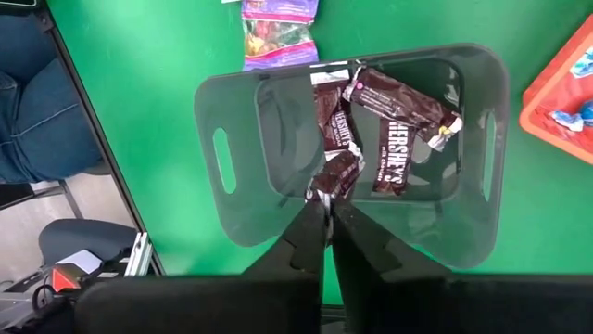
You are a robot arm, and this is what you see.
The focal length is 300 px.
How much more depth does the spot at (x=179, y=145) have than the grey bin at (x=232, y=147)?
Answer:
~3.3 inches
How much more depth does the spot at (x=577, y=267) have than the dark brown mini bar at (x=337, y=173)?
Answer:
~4.6 inches
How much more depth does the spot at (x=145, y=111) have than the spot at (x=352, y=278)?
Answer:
~10.5 inches
